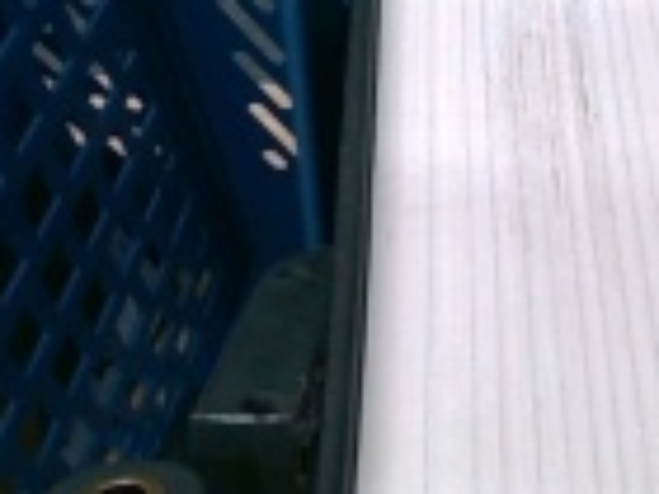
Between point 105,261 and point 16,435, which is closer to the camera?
point 16,435

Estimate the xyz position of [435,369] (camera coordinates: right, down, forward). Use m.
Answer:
(0.008, 0.009, 0.079)

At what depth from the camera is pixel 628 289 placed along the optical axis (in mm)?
81

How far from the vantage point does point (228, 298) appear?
336 millimetres

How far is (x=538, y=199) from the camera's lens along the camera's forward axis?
0.287 feet

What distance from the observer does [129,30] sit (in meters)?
0.257

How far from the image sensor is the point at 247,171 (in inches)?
12.35

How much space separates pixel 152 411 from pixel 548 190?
218 mm

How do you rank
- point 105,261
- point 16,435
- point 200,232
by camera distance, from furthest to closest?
point 200,232 → point 105,261 → point 16,435

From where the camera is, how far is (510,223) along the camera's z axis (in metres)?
0.087

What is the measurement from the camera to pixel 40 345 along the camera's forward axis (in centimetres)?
23.3

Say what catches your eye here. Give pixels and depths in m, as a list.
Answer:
- perforated blue divider (11, 96): 0.218 m
- dark-covered book (600, 378): 0.076 m

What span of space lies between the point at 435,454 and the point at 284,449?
1.1cm

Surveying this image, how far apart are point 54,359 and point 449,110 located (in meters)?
0.164

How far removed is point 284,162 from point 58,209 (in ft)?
0.293

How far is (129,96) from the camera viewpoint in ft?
0.875

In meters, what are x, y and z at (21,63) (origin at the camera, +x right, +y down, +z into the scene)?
(-0.061, -0.037, 0.217)
